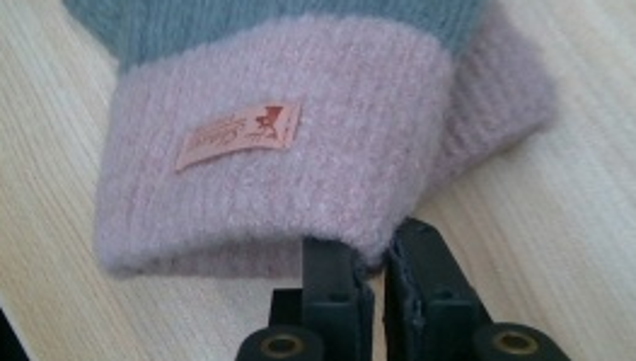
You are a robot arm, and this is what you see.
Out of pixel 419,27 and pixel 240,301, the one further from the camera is pixel 240,301.
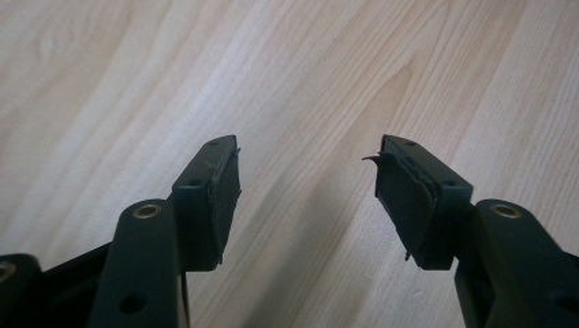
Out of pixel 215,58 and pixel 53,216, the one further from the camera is pixel 215,58.
